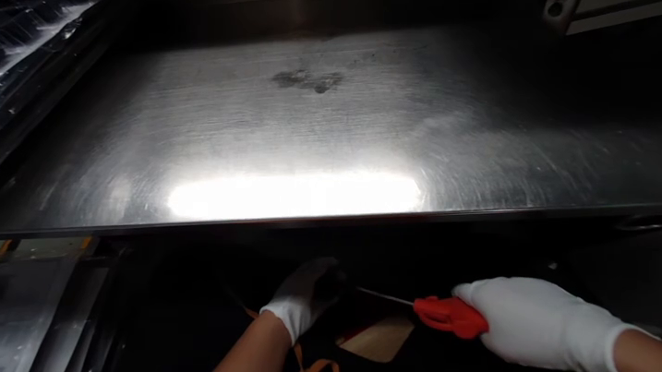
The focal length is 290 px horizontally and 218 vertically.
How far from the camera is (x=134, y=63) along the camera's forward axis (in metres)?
0.389

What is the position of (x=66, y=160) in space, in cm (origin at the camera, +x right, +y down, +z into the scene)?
(-29.0, -3.7, 30.1)

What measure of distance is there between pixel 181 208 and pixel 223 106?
0.537ft

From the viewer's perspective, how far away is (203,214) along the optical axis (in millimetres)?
260

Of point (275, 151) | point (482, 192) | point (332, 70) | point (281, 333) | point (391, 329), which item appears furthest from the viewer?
point (391, 329)

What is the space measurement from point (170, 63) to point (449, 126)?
0.405 metres

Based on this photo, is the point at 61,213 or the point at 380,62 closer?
the point at 61,213

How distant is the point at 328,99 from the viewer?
32.3 cm

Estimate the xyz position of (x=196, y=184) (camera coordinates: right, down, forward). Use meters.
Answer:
(-0.125, -0.003, 0.271)

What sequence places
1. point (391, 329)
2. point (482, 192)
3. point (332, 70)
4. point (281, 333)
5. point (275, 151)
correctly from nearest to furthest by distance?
point (482, 192), point (275, 151), point (332, 70), point (281, 333), point (391, 329)

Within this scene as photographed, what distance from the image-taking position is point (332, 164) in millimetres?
275

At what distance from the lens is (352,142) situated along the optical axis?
0.288 metres

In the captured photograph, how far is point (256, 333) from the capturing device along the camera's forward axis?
1.272ft

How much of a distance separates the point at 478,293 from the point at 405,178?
185 millimetres

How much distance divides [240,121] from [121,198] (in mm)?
151

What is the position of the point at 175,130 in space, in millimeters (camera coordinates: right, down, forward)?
(-175, -82, 309)

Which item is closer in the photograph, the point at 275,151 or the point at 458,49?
the point at 275,151

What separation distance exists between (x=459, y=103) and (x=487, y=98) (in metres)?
0.035

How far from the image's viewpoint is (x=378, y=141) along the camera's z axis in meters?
0.287

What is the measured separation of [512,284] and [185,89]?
466mm

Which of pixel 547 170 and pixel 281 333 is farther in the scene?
pixel 281 333

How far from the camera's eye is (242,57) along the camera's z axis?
379 mm

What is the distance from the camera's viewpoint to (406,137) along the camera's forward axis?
288 millimetres
